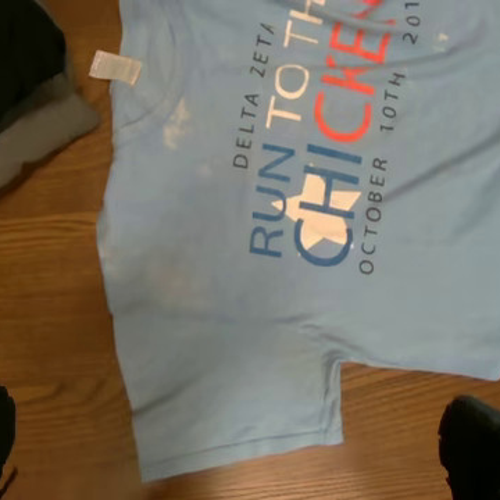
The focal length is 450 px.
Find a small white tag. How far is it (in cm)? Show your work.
Position in the image: (115, 65)
Opposite edges: (92, 63), (139, 74)
Size in the image = sqrt((139 - 92)^2 + (74 - 63)^2) = 48 px
True size ≈ 4.6 cm
Distance = focal length * true size / size in the image = 450 * 4.6 / 48 = 43.1 cm
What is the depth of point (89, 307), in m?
0.43
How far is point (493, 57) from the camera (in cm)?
45.0
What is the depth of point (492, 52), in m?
0.45
